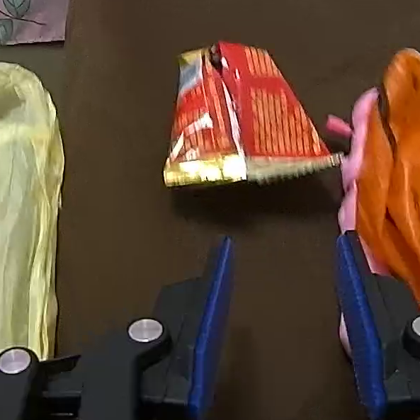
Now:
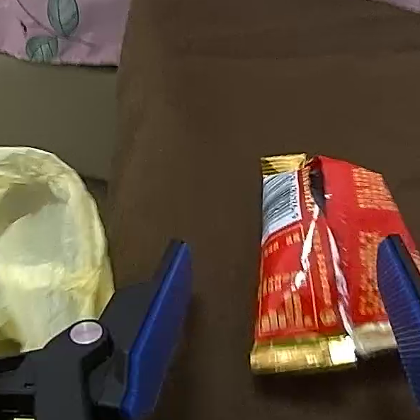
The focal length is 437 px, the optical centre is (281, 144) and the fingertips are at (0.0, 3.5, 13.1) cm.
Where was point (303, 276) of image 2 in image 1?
[205, 117]
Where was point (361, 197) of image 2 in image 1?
[251, 66]
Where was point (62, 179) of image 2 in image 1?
[25, 83]
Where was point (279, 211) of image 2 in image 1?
[188, 79]
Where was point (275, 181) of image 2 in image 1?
[188, 67]
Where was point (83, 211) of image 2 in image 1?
[40, 100]
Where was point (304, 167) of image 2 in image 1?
[208, 51]
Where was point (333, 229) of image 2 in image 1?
[228, 84]
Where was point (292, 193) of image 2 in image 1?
[197, 65]
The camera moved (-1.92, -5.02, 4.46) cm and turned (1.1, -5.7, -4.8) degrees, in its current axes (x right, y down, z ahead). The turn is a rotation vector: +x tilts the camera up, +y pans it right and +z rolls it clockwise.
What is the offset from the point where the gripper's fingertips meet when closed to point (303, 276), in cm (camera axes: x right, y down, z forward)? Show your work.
Same point in image 1: (205, 117)
Lens distortion: small
With the camera's turn undone = (205, 117) rotated by (-1.1, 5.7, 4.8) degrees = (251, 121)
Disparity in y = 121 - 276 = -155 px
Pixels from centre = 121 - 144 = -23 px
Depth = (focal length × move down - pixels from centre × move ahead) / disparity = (437 × (-5.02) - (-23) × 4.46) / (-155) = (-2193.74 - (-102.58)) / (-155) = -2091.16 / (-155) = 13.5 cm
Right of the camera = (x - centre x) × depth / focal length = (303 - 281) × 13.5 / 437 = 0.7 cm
Down from the camera = (y - centre y) × depth / focal length = (276 - 144) × 13.5 / 437 = 4.1 cm
Offset = (right, down, depth) - fingertips = (0.7, 4.1, 13.5) - (0.0, 3.5, 13.1) = (0.7, 0.6, 0.4) cm
Between the fingers? yes
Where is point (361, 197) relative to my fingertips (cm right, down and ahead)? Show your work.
Same point in image 1: (251, 66)
Lens distortion: small
With the camera's turn undone = (251, 66) rotated by (-1.1, 5.7, 4.8) degrees = (301, 74)
Disparity in y = 74 - 197 = -123 px
Pixels from centre = 74 - 144 = -70 px
Depth = (focal length × move down - pixels from centre × move ahead) / disparity = (437 × (-5.02) - (-70) × 4.46) / (-123) = (-2193.74 - (-312.2)) / (-123) = -1881.54 / (-123) = 15.3 cm
Right of the camera = (x - centre x) × depth / focal length = (361 - 281) × 15.3 / 437 = 2.8 cm
Down from the camera = (y - centre y) × depth / focal length = (197 - 144) × 15.3 / 437 = 1.9 cm
Offset = (right, down, depth) - fingertips = (2.8, 1.9, 15.3) - (0.0, 3.5, 13.1) = (2.8, -1.6, 2.2) cm
Between the fingers? no
